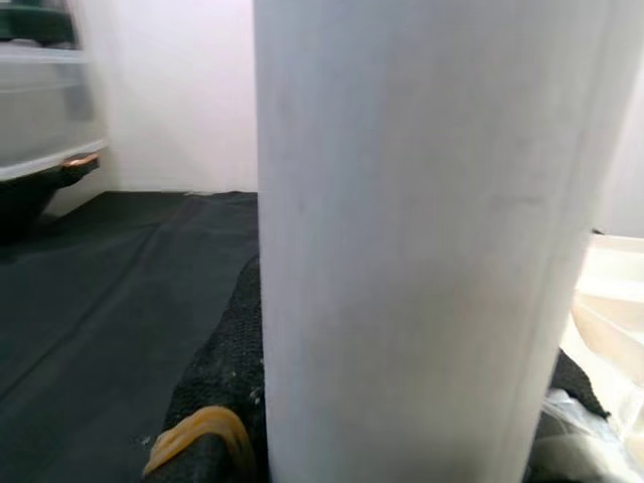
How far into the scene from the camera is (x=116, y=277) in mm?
412

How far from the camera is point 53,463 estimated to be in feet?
0.803

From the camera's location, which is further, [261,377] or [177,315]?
[177,315]

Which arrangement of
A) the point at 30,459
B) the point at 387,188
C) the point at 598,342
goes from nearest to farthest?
the point at 387,188
the point at 30,459
the point at 598,342

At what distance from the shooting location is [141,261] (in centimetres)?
44.1

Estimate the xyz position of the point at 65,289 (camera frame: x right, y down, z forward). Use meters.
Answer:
(-0.248, 0.049, 0.391)

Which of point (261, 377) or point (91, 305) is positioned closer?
point (261, 377)

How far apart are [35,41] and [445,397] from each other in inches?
26.10

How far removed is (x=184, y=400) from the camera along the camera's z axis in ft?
0.204

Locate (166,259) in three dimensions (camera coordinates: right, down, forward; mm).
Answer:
(-171, 23, 448)

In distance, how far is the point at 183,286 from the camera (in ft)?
1.335

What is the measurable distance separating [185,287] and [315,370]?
36.9cm

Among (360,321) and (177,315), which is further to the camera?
(177,315)

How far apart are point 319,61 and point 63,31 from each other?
690 millimetres

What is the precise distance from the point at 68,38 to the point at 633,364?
75.8cm

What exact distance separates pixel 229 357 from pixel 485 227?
43 mm

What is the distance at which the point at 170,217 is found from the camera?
53.3 centimetres

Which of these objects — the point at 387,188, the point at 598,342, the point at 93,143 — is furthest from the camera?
the point at 93,143

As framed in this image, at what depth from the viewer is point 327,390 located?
0.207ft

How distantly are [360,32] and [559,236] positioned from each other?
0.117ft

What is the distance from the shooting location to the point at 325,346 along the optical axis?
6.1cm

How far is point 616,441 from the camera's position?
0.205 feet

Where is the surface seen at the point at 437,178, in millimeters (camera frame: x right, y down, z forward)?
(14, -7, 48)
